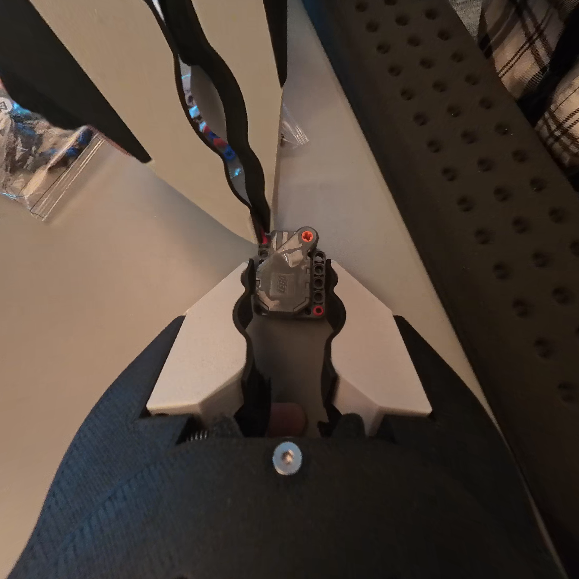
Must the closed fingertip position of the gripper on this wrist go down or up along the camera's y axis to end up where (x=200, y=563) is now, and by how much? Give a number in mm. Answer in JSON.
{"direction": "down", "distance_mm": 58}

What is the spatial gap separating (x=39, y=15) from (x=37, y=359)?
16.0cm

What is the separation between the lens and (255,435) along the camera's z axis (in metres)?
0.128

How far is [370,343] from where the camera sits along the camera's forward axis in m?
0.081

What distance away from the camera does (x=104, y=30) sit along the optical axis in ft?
0.206

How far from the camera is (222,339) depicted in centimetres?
8.3

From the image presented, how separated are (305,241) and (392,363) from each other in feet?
0.264

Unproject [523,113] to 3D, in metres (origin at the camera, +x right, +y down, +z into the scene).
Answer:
(0.164, -0.123, 0.170)

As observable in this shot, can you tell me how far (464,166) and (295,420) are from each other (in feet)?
0.585

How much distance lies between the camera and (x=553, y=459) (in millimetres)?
117

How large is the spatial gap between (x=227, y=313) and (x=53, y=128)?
0.202 m

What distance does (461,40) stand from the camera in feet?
0.565

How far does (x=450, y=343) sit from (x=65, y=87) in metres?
0.193

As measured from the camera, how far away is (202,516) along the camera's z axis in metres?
0.042

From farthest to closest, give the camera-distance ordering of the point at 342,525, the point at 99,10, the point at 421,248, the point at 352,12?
1. the point at 352,12
2. the point at 421,248
3. the point at 99,10
4. the point at 342,525

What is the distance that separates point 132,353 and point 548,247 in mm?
244

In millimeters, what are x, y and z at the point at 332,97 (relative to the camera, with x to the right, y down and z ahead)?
(33, -148, 187)

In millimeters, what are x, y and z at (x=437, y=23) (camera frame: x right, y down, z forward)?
(107, -192, 176)

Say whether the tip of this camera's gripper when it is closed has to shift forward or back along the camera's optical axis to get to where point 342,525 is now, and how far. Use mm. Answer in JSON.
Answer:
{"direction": "back", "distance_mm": 111}

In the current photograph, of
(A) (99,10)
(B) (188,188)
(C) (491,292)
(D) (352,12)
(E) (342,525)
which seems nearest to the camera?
(E) (342,525)

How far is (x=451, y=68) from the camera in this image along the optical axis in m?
0.166

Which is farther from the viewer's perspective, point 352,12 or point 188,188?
point 352,12

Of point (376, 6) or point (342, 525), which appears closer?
point (342, 525)

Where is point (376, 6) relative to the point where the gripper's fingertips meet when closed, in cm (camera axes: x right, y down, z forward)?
(6.4, -19.3, 2.8)

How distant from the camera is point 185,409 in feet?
0.204

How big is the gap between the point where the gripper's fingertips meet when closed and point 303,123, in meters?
0.112
